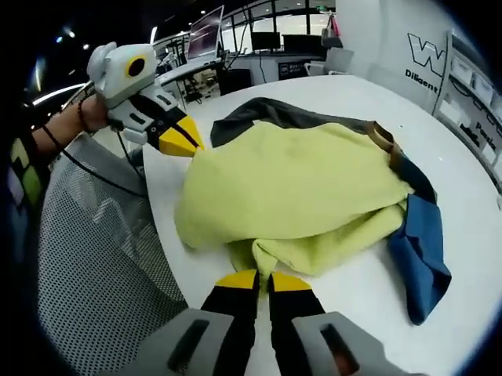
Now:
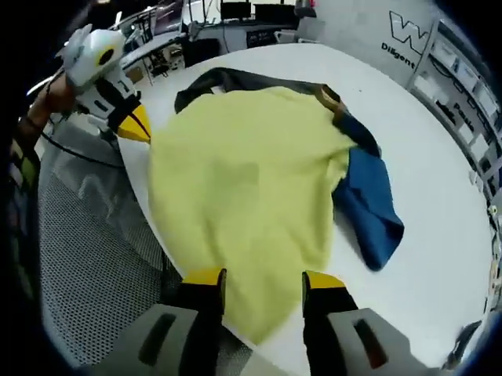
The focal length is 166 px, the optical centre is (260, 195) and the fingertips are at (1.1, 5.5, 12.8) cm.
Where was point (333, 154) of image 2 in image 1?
[392, 201]
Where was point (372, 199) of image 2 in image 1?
[426, 248]
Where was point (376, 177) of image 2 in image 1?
[432, 225]
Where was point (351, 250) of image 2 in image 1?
[396, 301]
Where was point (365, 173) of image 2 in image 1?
[422, 221]
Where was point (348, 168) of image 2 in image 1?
[406, 216]
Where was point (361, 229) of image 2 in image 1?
[412, 280]
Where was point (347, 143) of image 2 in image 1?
[405, 189]
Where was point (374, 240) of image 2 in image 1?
[421, 290]
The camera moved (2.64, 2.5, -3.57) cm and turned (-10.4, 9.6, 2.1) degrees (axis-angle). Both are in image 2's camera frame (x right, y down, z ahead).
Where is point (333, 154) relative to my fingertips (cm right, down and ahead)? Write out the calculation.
Same point in image 1: (392, 201)
Lens distortion: too large to triangulate
Estimated depth ≈ 21.8 cm
Right of the camera ≈ 10.5 cm
Down from the camera ≈ -6.0 cm
From the fingertips = (right, down, depth) - fingertips = (10.5, -6.0, 21.8) - (1.1, 5.5, 12.8) = (9.4, -11.5, 9.0) cm
Is that point where the fingertips would close? no
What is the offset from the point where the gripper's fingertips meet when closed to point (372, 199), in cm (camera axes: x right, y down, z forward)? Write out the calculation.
Same point in image 1: (426, 248)
Lens distortion: too large to triangulate
Estimated depth ≈ 17.2 cm
Right of the camera ≈ 13.8 cm
Down from the camera ≈ 0.4 cm
From the fingertips = (right, down, depth) - fingertips = (13.8, 0.4, 17.2) - (1.1, 5.5, 12.8) = (12.7, -5.1, 4.4) cm
Is that point where the fingertips would close? no
